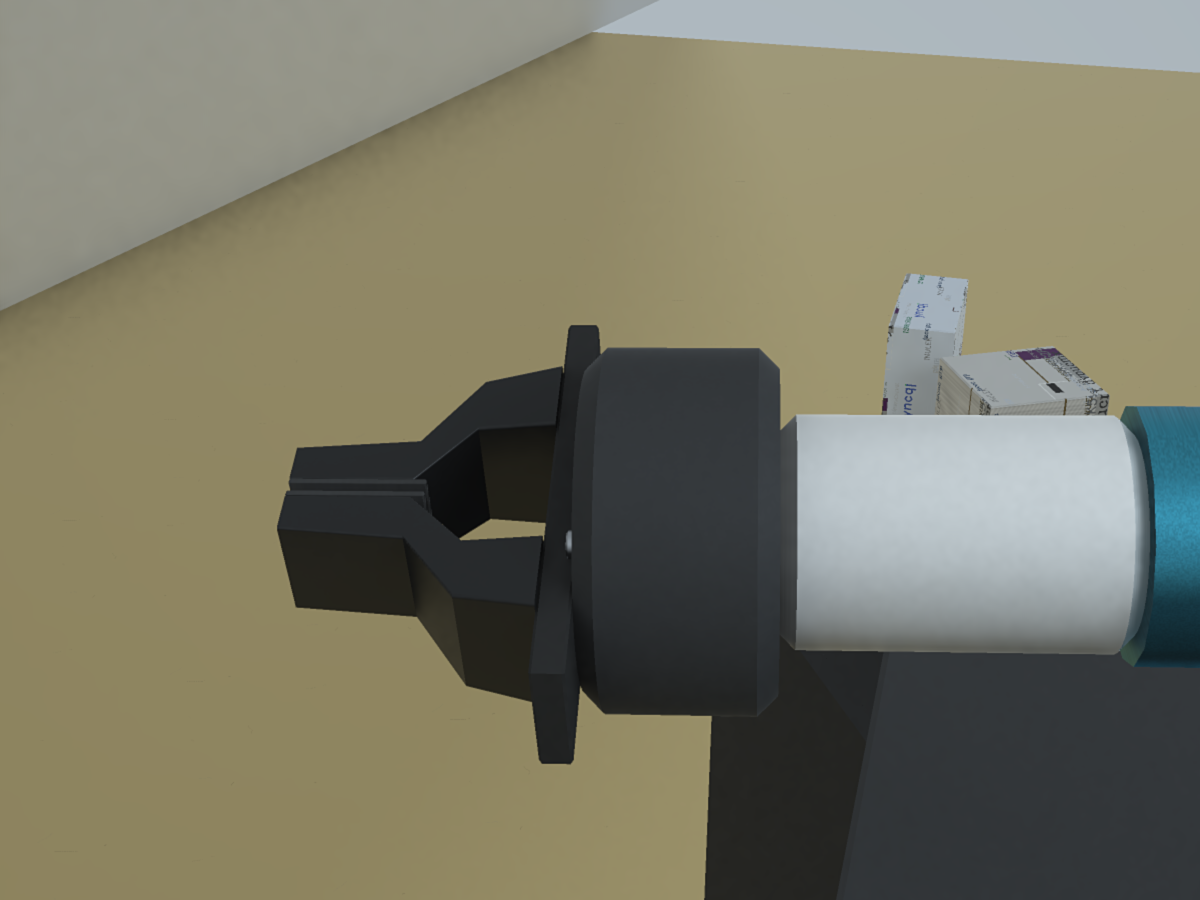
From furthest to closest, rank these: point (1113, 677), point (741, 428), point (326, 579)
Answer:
point (1113, 677) → point (326, 579) → point (741, 428)

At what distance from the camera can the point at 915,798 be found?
53.3 cm

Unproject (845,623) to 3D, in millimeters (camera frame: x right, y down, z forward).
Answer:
(42, 30, 334)

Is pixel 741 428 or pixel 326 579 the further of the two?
pixel 326 579

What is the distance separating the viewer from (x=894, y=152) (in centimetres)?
391.9

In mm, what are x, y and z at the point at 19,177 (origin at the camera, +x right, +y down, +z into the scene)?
(-938, -441, 3118)

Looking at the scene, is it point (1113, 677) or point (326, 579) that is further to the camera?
point (1113, 677)

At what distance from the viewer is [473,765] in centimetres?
204.4

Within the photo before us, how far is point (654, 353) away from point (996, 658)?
0.954ft

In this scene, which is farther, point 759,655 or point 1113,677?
point 1113,677

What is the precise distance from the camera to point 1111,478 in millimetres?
326

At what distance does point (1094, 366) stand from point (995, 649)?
273.3 centimetres

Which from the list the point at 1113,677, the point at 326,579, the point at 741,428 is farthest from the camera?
the point at 1113,677

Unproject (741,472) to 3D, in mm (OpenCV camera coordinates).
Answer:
(23, 4, 319)

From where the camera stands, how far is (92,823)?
6.404ft

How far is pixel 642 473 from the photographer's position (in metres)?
0.320

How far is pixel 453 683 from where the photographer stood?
7.162 ft

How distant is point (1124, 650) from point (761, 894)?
999 millimetres

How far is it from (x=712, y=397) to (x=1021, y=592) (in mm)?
62

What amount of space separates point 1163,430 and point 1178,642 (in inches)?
1.43

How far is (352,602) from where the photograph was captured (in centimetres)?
35.3

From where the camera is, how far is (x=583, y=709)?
2.139 meters

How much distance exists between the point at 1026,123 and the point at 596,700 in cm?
394.2
